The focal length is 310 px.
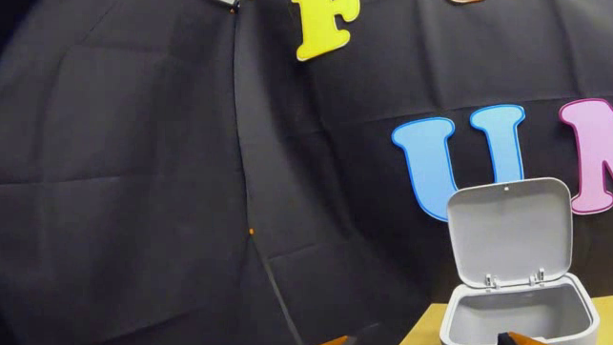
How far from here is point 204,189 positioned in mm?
847

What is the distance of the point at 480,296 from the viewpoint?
0.42 meters

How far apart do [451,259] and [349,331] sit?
45.8 cm

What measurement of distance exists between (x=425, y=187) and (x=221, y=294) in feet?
2.16

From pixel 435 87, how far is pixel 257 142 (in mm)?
550

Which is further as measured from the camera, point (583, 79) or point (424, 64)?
point (424, 64)

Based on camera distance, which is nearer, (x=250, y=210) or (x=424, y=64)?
(x=424, y=64)

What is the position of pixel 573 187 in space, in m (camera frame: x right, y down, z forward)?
(0.589, 0.027, 0.490)

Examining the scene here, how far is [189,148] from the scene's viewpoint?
0.85 metres

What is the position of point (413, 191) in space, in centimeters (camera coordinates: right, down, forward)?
(27.9, 5.5, 76.2)

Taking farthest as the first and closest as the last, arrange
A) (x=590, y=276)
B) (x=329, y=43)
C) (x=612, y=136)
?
1. (x=329, y=43)
2. (x=590, y=276)
3. (x=612, y=136)

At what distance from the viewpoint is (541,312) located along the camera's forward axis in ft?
1.21

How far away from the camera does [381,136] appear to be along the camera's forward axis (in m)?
0.79

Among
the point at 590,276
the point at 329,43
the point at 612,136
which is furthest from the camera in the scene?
the point at 329,43

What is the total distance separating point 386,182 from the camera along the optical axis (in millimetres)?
809

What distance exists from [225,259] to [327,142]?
0.48 m

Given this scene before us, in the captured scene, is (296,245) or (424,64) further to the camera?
(296,245)

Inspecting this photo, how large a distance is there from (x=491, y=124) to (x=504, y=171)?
13.3 centimetres

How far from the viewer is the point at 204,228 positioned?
0.82 m

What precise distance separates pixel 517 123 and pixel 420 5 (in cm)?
45.1

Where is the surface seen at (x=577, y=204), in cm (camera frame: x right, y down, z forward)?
(60.3, 7.5, 48.6)

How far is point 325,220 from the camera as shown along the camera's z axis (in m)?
0.94

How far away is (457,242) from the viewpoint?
0.43 metres
